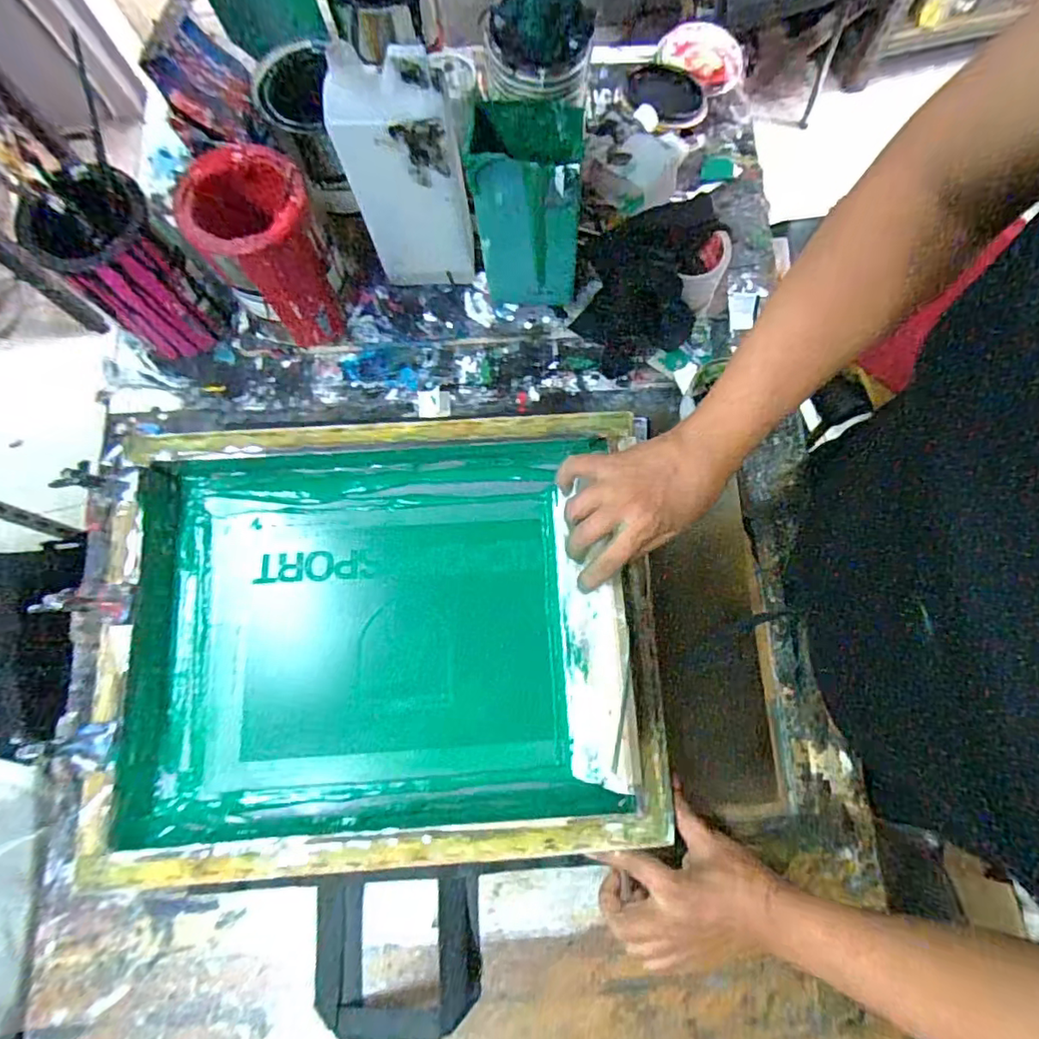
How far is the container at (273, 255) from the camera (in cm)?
56.6
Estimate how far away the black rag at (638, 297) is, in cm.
64.8
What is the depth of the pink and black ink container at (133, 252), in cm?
56.4
